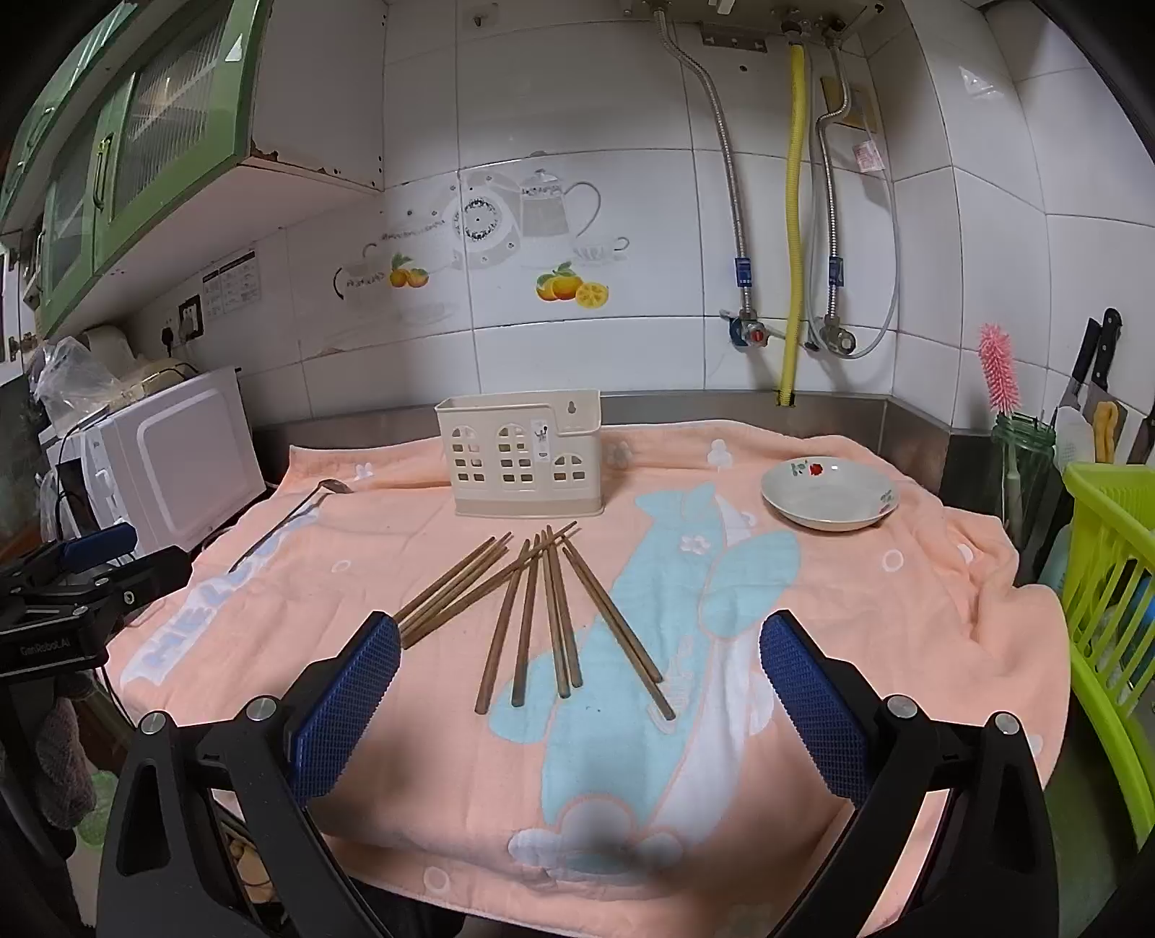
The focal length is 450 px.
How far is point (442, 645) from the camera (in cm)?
35.2
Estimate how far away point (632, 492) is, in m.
0.599
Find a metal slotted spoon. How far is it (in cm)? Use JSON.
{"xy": [289, 516], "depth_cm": 55.2}
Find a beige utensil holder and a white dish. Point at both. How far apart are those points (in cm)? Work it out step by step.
Beige utensil holder: at (520, 454), depth ~ 51.7 cm
White dish: at (829, 495), depth ~ 51.9 cm
Gap in the image plane ~ 40.3 cm
Depth gap = 51.9 - 51.7 = 0.2 cm
Total distance = sqrt(gap in the image plane**2 + depth gap**2) = sqrt(40.3**2 + 0.2**2) = 40.3 cm
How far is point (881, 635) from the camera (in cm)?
29.5
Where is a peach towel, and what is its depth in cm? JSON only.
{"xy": [865, 649], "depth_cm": 28.6}
